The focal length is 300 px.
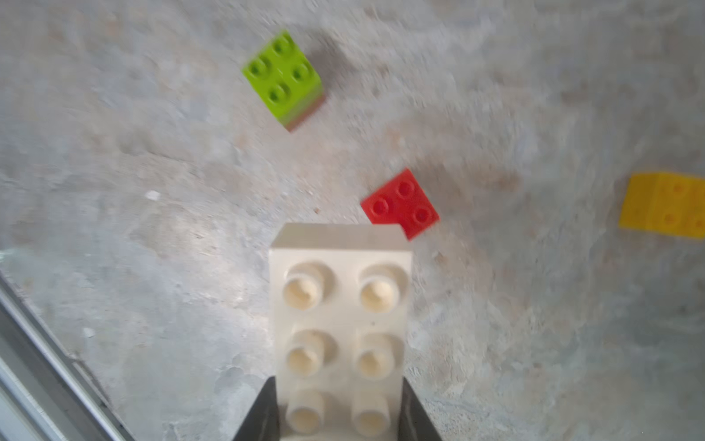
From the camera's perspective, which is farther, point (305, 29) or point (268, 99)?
point (305, 29)

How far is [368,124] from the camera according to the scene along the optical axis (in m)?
0.20

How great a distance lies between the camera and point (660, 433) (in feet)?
0.69

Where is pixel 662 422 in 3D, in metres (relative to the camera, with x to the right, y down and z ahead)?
(0.203, 0.123, 0.211)

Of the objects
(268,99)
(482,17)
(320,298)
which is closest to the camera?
(320,298)

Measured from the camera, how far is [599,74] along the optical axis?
19.6 centimetres

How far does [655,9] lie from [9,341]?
0.49 metres

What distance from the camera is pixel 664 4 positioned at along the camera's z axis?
0.19 metres

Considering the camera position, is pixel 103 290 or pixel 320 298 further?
pixel 103 290

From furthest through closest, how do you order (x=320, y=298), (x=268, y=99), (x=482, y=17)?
(x=482, y=17) > (x=268, y=99) > (x=320, y=298)

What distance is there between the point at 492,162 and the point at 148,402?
0.29m

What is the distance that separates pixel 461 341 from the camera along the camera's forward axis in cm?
20.8

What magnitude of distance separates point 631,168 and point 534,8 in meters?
0.11

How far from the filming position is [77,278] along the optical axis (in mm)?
207

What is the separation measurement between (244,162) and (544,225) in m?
0.20

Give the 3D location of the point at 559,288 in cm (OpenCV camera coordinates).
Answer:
(13.5, 4.1, 20.5)

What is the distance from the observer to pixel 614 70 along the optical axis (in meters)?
0.20

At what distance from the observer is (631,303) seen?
0.675ft

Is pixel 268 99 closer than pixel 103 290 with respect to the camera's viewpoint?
Yes

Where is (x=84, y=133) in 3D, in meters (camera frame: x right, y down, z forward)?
(-0.191, -0.058, 0.200)

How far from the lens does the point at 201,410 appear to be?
21.3cm

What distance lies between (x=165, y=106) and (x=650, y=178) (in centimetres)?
30.5

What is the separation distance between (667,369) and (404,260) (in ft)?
0.82
